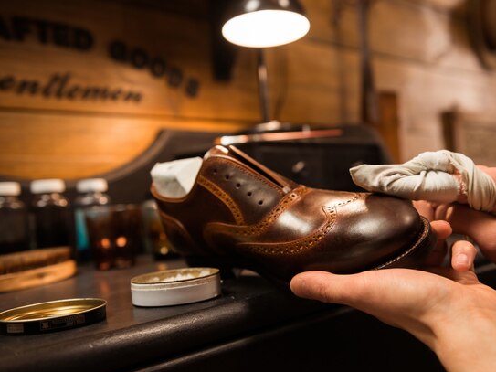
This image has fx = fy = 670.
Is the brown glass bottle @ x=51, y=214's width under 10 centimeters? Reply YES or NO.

YES

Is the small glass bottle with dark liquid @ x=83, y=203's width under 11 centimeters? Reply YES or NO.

YES

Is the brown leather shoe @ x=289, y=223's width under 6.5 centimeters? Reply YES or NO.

NO

